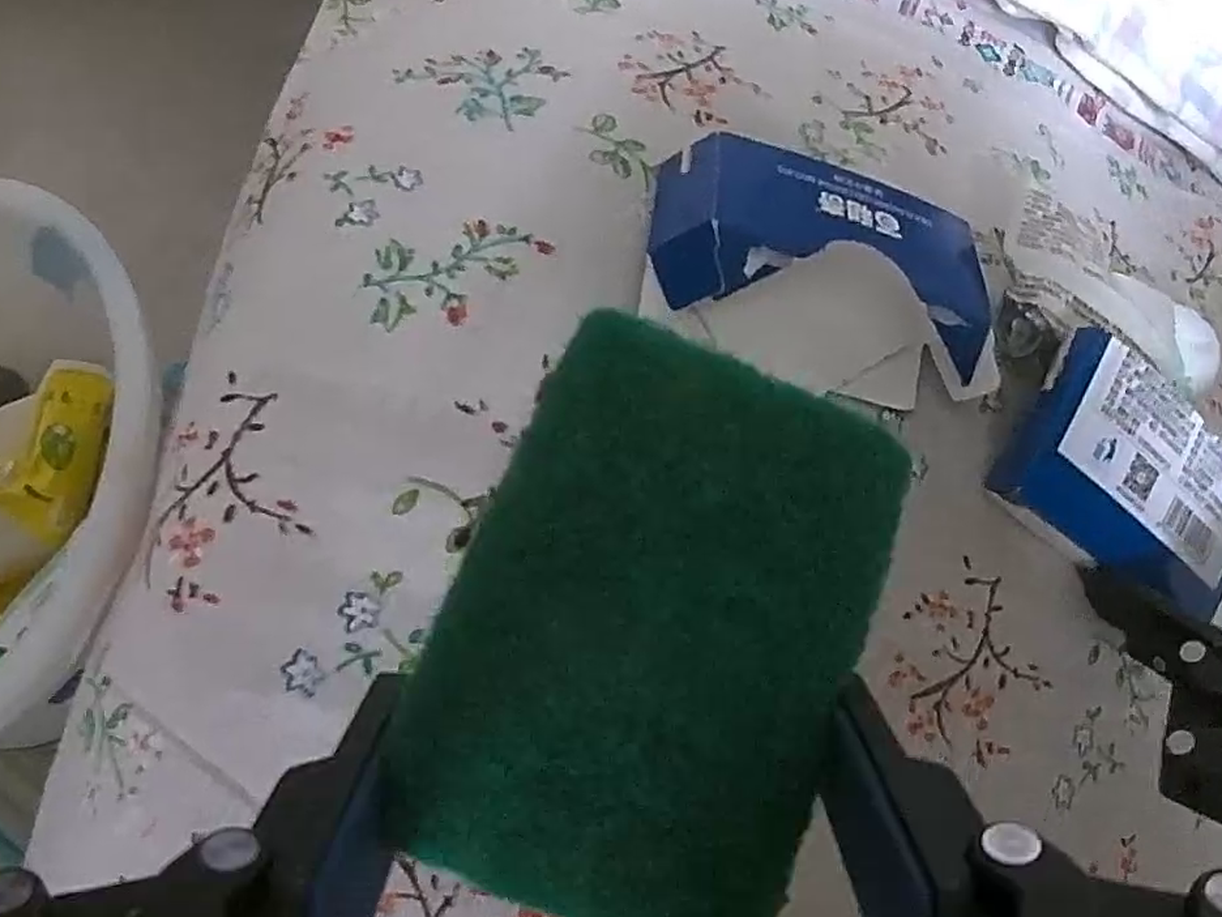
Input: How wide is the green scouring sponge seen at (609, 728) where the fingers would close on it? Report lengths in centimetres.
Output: approximately 5 centimetres
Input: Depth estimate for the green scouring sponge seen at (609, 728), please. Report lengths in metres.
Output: approximately 0.10 metres
